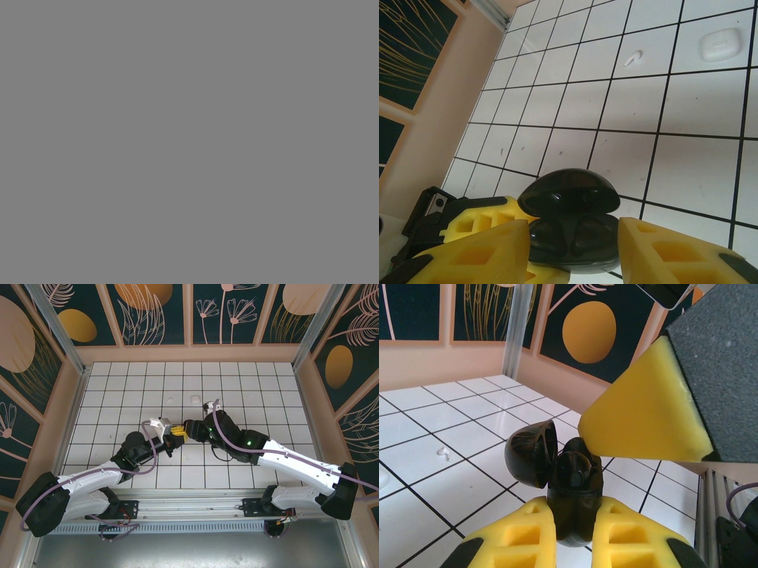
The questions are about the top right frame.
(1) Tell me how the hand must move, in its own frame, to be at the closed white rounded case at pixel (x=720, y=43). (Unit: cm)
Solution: 20.4 cm to the right, then 5.5 cm up, then 27.6 cm forward
